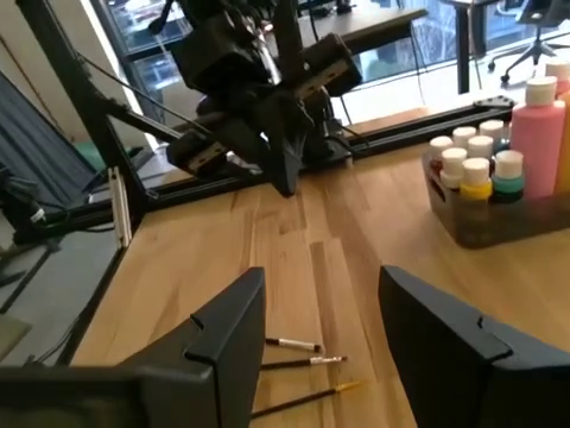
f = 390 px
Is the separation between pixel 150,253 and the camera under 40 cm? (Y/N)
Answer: N.
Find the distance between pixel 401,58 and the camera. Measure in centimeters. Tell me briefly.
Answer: Looking through the camera, pixel 401,58 is about 327.5 cm away.
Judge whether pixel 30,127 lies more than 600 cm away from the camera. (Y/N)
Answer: N.
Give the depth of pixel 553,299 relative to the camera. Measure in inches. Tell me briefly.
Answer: In camera coordinates, pixel 553,299 has a depth of 14.6 in.
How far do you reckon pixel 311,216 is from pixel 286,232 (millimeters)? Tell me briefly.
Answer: From pixel 311,216 to pixel 286,232 it is 48 mm.
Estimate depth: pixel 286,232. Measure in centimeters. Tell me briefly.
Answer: The camera sees pixel 286,232 at a depth of 58.7 cm.
